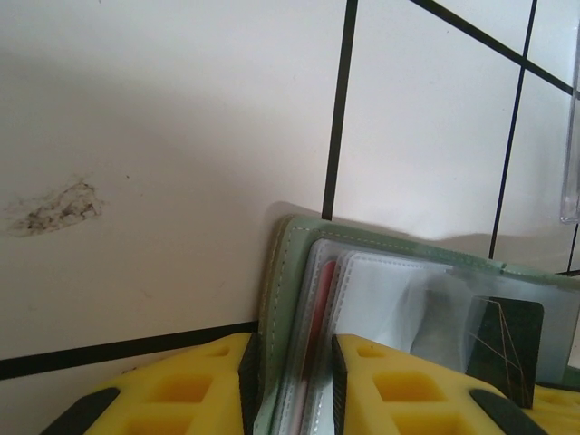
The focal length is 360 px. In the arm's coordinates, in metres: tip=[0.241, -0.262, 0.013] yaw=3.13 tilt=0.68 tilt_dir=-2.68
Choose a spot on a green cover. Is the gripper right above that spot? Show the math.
Green cover: at (288, 263)
Spot straight below the gripper: (292, 349)
Offset right in the image ≈ 0.002 m
Offset up in the image ≈ 0.022 m
Image right, in the arm's axes = (cos(yaw), sin(yaw)) = (cos(3.13), sin(3.13)) = (-1.000, 0.012)
Image up, in the arm's axes = (-sin(yaw), cos(yaw)) = (-0.012, -1.000)
Move = offset right × image right + offset up × image up = 0.002 × (-1.000, 0.012) + 0.022 × (-0.012, -1.000) = (-0.002, -0.022) m
Goal = tip + move = (0.241, -0.262) + (-0.002, -0.022) = (0.239, -0.284) m
Distance to move = √((-0.002)² + (-0.022)²) = 0.022 m
Lined up (within 0.02 m)? 0.022 ≥ 0.02, so no
